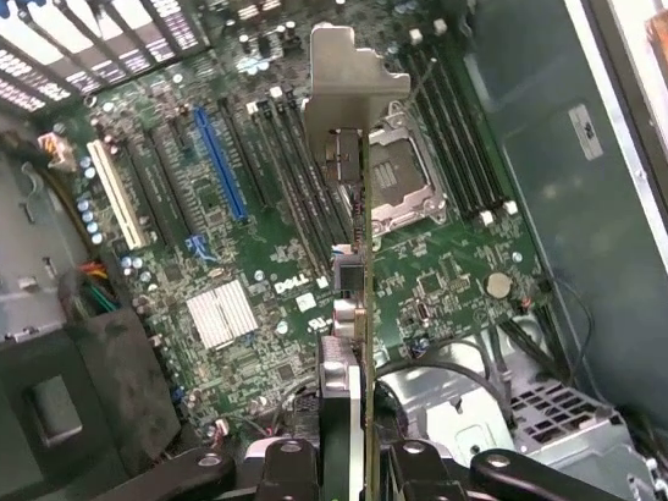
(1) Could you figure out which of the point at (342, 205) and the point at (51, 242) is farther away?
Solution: Between the point at (342, 205) and the point at (51, 242), the greater distance from the camera belongs to the point at (342, 205).
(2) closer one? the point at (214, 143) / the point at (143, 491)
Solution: Checking the point at (214, 143) against the point at (143, 491), the one with less depth is the point at (143, 491).
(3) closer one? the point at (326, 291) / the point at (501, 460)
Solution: Comparing the point at (326, 291) with the point at (501, 460), the nearer to the camera is the point at (501, 460).
